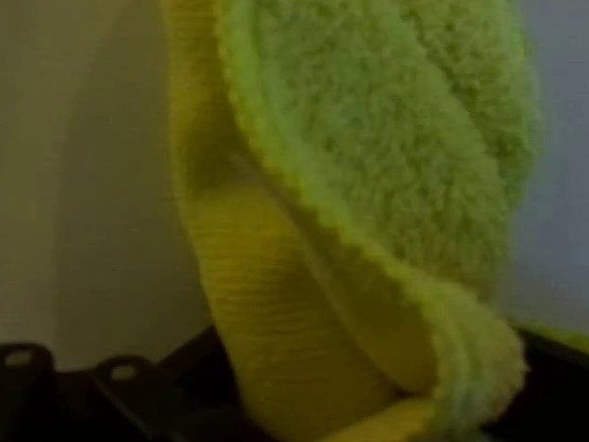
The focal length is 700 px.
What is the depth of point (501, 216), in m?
0.131
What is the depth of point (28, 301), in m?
0.157
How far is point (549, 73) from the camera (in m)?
0.153
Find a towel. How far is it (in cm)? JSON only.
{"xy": [370, 116], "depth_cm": 12.1}
